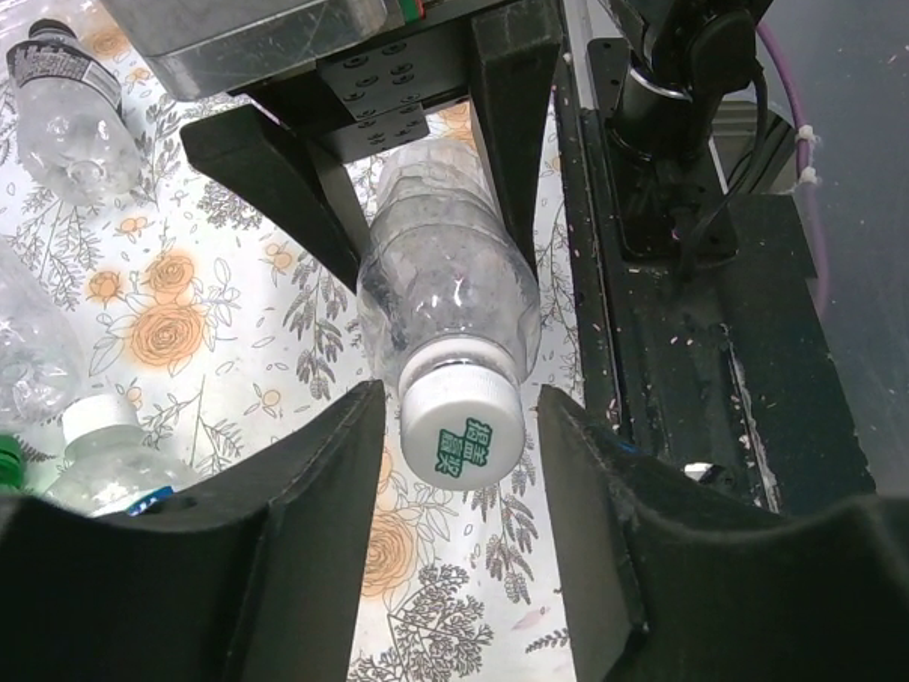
Q1. What is the vector from the point where the gripper's fingertips close together to the labelled bottle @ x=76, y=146? Camera axes: x right, y down, z forward. Unit: inches.
A1. (-8.9, -4.8, 7.5)

